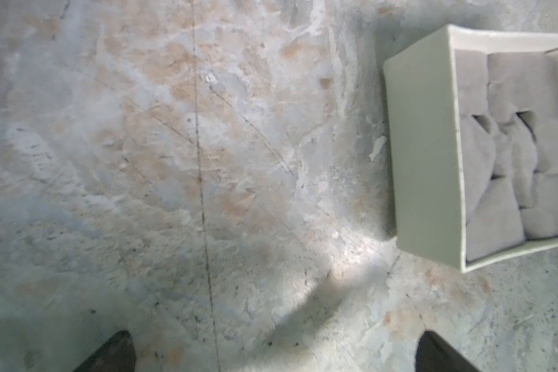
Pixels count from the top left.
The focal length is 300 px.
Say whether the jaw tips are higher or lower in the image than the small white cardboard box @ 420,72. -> Lower
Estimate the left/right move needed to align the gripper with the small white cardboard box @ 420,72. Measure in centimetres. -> Right 4.9 centimetres
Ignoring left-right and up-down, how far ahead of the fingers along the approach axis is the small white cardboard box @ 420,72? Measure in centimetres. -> 4.2 centimetres
